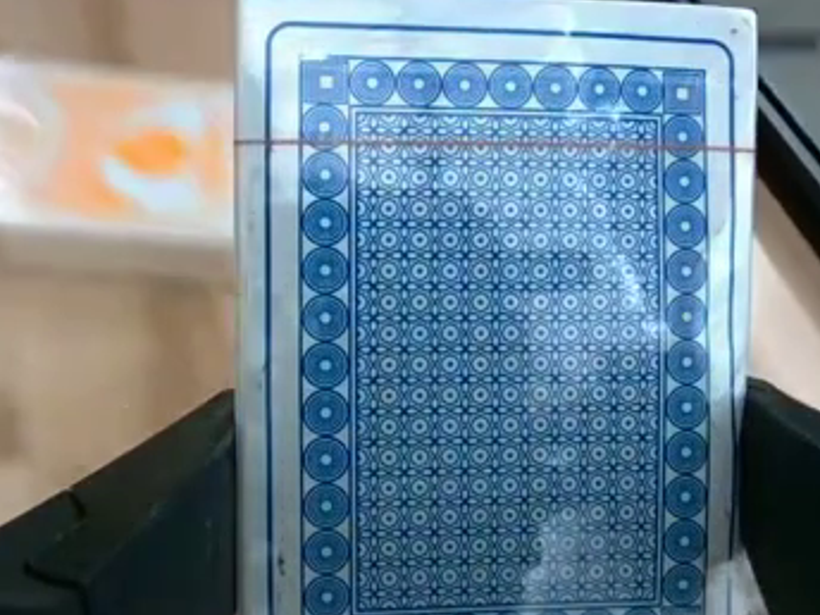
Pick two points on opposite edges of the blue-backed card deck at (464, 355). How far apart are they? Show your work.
Actual size ≈ 6.3 cm
Endpoints: (241, 355), (744, 355)
Size in the image = 744 − 241 = 503 px
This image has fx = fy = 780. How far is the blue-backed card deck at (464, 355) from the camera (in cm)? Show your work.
Distance = focal length × actual size ÷ size in the image = 780 × 6.3 ÷ 503 = 9.8 cm
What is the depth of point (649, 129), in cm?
9.9
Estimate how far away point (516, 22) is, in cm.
9.7
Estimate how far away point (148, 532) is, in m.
0.070
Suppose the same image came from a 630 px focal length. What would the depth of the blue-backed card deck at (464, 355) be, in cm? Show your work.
Distance = focal length × actual size ÷ size in the image = 630 × 6.3 ÷ 503 = 7.9 cm
